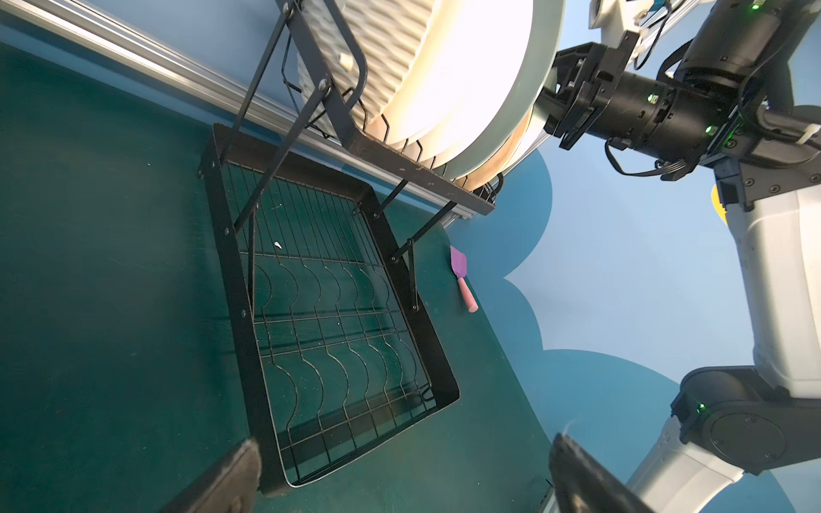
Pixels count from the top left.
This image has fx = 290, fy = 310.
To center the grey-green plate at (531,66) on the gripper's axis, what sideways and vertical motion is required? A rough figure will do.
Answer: To center the grey-green plate at (531,66) on the tool axis, the gripper moves 4 in right and 5 in up.
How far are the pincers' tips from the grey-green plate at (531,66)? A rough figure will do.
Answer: Measured at the fingertips, my distance to the grey-green plate at (531,66) is 11 in.
